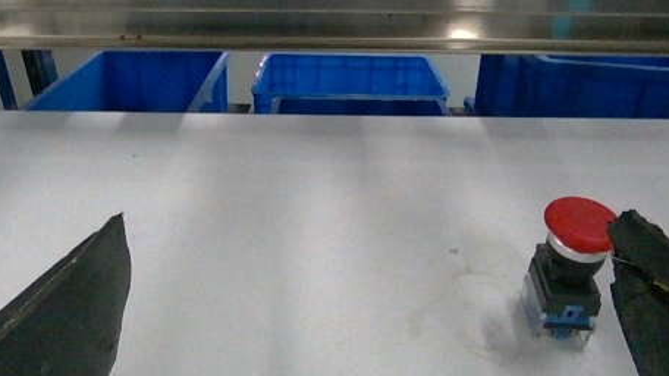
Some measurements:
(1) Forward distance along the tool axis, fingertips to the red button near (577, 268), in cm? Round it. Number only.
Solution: 14
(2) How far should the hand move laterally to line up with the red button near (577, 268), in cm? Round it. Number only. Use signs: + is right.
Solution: 12
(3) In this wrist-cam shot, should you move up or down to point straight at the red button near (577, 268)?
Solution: down
